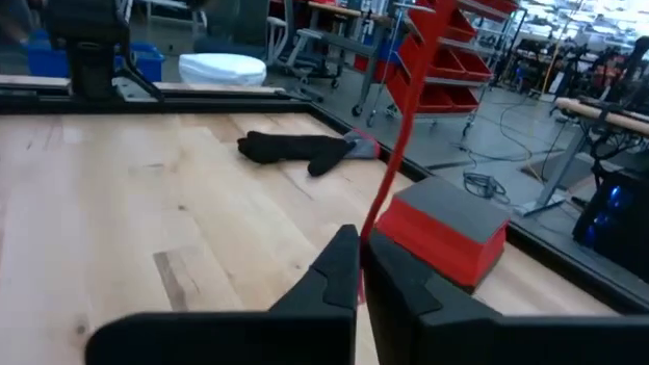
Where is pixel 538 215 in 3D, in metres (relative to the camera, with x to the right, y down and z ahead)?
(1.462, 0.228, 2.264)

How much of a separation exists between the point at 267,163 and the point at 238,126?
0.136m

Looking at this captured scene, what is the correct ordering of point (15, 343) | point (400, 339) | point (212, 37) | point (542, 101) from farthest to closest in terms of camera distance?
point (542, 101), point (212, 37), point (15, 343), point (400, 339)

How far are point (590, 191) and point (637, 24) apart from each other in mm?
2713

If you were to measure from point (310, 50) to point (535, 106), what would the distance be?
11.441 feet

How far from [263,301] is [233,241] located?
73 mm

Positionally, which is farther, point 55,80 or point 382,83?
point 382,83

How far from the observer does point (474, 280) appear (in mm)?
292

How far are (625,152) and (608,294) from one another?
224.5 centimetres

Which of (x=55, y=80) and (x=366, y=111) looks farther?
(x=366, y=111)

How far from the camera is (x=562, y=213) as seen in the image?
2372 mm

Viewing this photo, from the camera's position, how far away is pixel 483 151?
329.7cm

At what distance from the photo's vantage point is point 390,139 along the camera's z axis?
9.970 ft

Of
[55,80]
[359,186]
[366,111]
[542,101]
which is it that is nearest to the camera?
[359,186]

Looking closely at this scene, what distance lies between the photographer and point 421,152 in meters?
2.960

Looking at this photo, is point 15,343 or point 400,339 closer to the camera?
point 400,339

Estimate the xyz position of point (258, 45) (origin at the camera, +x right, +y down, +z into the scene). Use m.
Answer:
(-0.560, -1.164, 2.860)

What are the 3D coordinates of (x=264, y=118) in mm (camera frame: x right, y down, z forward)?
(-109, -118, 617)

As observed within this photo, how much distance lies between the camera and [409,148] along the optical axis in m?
2.981

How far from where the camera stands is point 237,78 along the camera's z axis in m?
1.630

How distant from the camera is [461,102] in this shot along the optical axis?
3.446 m

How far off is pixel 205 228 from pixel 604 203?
239.9 cm

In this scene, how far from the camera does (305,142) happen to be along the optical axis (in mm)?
509
